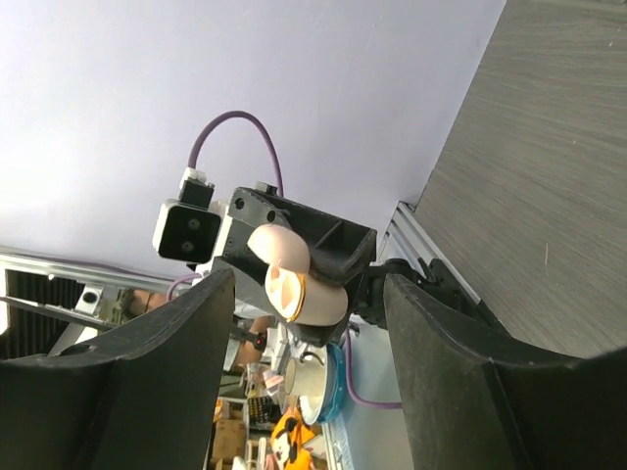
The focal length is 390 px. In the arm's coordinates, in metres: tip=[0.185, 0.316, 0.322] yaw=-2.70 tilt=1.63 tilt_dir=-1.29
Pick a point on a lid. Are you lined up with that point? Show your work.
Lid: pixel (277, 245)
Where the gripper would land if lowered vertically: right of the image
Gap right in the image: about -0.009 m
Gap up in the image: about 0.026 m
Image right, in the arm's axes = (cos(yaw), sin(yaw)) = (cos(-2.70), sin(-2.70)) = (-0.904, -0.427)
Image up, in the arm's axes = (-sin(yaw), cos(yaw)) = (0.427, -0.904)
Move = gap right * image right + gap up * image up = -0.009 * (-0.904, -0.427) + 0.026 * (0.427, -0.904) = (0.019, -0.020) m
Target = tip + move = (0.185, 0.316) + (0.019, -0.020) = (0.204, 0.296) m
Length of the move = sqrt(0.019^2 + (-0.020)^2) = 0.028 m
Lined up (within 0.02 m)? 0.028 >= 0.02, so no
